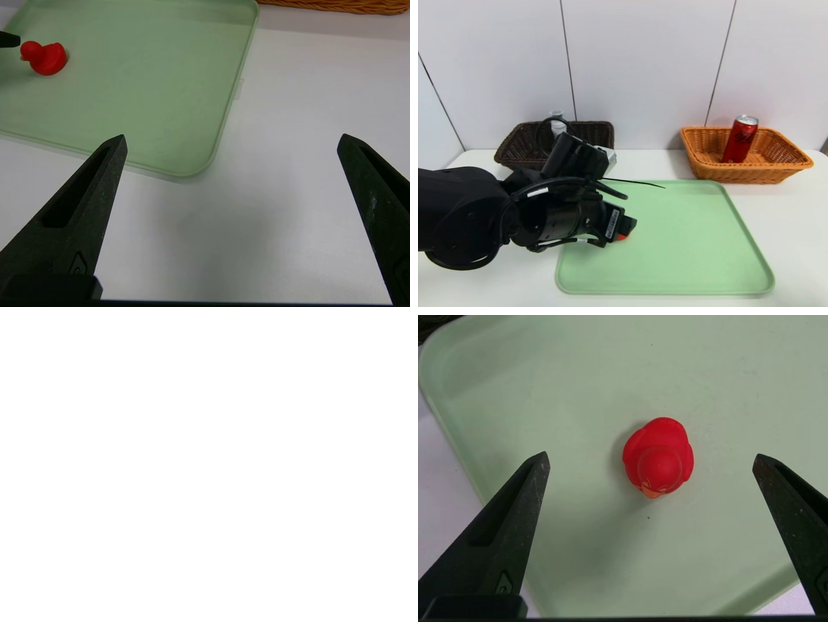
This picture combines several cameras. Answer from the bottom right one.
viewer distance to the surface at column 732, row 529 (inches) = 7.6
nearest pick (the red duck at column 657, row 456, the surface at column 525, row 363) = red duck at column 657, row 456
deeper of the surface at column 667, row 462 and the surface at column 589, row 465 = surface at column 589, row 465
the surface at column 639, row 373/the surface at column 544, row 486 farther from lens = surface at column 639, row 373
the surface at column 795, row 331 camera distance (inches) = 8.3
